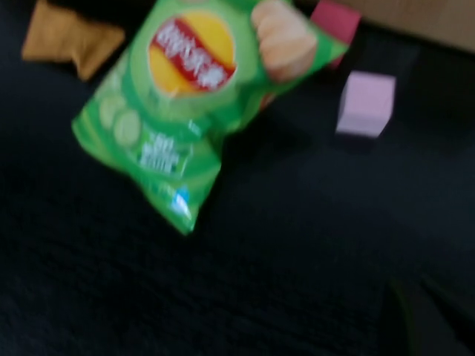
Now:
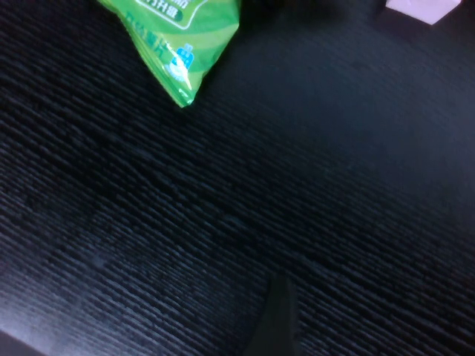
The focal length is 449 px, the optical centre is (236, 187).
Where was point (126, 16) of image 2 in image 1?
[135, 178]
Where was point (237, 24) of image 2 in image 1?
[219, 166]
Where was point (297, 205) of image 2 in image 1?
[295, 300]
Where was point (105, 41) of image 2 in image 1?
[123, 194]
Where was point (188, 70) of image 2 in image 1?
[187, 203]
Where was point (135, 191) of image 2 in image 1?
[157, 309]
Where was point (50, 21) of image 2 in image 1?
[81, 187]
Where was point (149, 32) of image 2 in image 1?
[153, 184]
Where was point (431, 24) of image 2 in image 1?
[375, 138]
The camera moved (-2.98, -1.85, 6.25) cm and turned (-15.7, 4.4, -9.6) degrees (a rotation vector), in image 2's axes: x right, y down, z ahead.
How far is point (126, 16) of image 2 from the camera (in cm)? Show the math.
In image 1: (135, 178)
Lens distortion: small
Corrected for the turn = (135, 178) rotated by (15.7, -4.4, 9.6) degrees = (106, 29)
Parallax in x = 106 - 126 = -20 px
Pixels from centre = 106 - 236 = -130 px
Depth = (focal length * move right - pixels from centre * move ahead) / parallax = (449 * (-2.98) - (-130) * 6.25) / (-20) = (-1338.02 - (-812.5)) / (-20) = -525.52 / (-20) = 26.3 cm
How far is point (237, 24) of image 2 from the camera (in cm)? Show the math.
In image 1: (219, 166)
Lens distortion: small
Corrected for the turn = (219, 166) rotated by (15.7, -4.4, 9.6) degrees = (197, 32)
Parallax in x = 197 - 237 = -40 px
Pixels from centre = 197 - 236 = -39 px
Depth = (focal length * move right - pixels from centre * move ahead) / parallax = (449 * (-2.98) - (-39) * 6.25) / (-40) = (-1338.02 - (-243.75)) / (-40) = -1094.27 / (-40) = 27.4 cm
